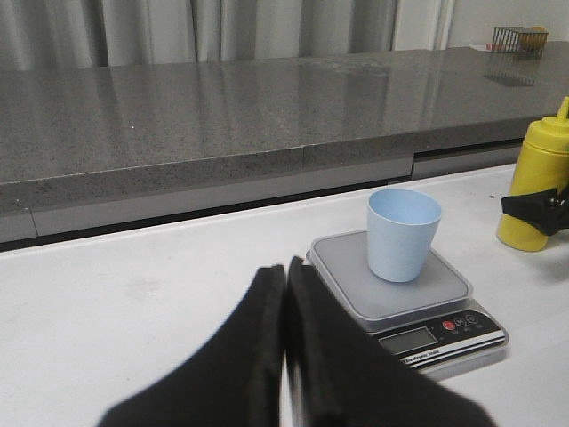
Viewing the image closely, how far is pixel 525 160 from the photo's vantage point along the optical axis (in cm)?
54.6

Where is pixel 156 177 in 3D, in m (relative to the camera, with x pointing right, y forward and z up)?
(-0.177, 0.598, 0.022)

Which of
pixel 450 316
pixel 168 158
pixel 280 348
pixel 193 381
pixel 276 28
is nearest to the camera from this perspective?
pixel 193 381

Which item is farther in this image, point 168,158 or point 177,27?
point 177,27

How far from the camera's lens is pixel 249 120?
75.5cm

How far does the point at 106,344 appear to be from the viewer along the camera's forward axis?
1.447 ft

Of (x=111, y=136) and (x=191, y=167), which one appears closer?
(x=191, y=167)

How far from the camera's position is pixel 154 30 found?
1079 millimetres

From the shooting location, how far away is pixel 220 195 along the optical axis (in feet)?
2.149

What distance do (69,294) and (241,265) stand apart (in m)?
0.199

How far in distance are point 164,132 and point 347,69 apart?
0.581m

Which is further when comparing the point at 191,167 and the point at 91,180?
the point at 191,167

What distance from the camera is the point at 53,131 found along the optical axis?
0.691 metres

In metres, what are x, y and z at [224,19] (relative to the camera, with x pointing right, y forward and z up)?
(-0.155, 1.118, 0.445)

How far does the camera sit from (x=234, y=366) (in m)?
0.070

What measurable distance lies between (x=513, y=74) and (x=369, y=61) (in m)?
0.356

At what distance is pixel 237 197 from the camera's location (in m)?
0.668

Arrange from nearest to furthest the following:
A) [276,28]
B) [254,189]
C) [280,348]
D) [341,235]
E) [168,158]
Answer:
[280,348] < [341,235] < [168,158] < [254,189] < [276,28]

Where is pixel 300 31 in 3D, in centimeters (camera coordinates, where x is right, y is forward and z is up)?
(4.1, 121.0, 44.8)

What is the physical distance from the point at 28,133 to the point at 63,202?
184 mm

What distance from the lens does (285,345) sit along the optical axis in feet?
0.348

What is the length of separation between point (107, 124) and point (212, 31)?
510 millimetres

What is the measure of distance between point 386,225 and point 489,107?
1.765 ft
